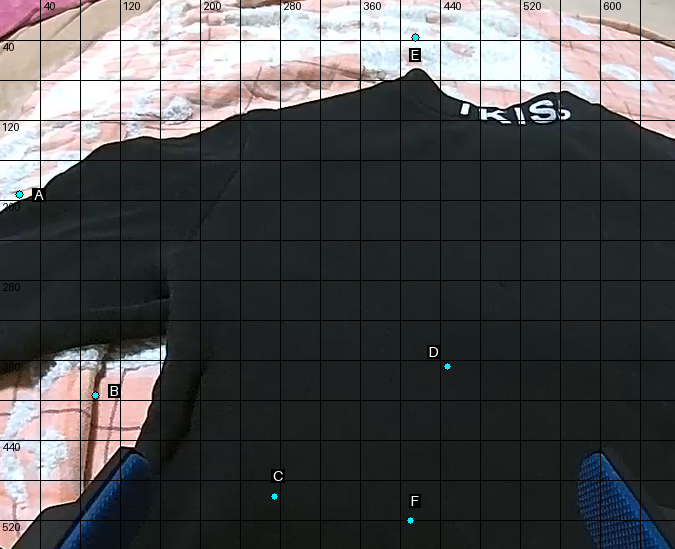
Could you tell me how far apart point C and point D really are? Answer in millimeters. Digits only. 88
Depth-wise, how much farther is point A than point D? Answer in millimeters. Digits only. 102
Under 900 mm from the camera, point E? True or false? true
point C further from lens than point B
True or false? false
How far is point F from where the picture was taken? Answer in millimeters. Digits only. 168
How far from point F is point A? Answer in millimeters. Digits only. 320
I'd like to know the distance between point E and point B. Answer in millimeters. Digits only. 437
